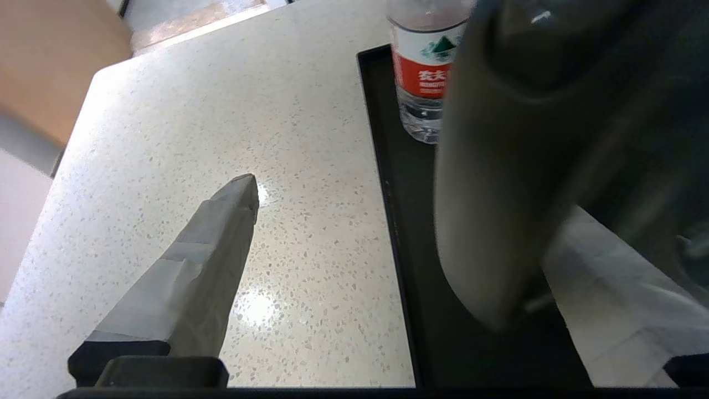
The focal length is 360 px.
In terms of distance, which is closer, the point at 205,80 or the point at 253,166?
the point at 253,166

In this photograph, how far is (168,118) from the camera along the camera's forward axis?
18.09 inches

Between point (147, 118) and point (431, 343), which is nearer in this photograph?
point (431, 343)

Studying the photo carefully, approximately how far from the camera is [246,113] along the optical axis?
1.398 ft

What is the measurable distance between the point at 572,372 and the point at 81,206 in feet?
1.660

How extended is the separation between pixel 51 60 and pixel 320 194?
222.9cm

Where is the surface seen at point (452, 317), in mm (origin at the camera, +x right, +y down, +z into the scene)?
(70, 80, 255)

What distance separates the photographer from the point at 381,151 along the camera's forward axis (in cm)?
34.1

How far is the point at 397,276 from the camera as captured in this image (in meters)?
0.275

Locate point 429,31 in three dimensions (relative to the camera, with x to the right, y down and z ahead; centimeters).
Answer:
(5.0, -11.4, 23.5)

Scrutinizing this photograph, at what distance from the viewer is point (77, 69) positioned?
1.957 metres

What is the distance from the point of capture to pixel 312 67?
1.436 feet

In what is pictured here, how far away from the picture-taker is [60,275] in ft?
1.217

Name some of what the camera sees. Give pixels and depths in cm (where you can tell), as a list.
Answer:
- counter [277,110]: 41.5 cm
- kettle handle [492,194]

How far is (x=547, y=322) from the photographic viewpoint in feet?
0.775

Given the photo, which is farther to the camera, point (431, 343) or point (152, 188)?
point (152, 188)

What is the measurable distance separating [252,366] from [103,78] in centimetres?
52.5

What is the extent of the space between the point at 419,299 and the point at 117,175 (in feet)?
1.260
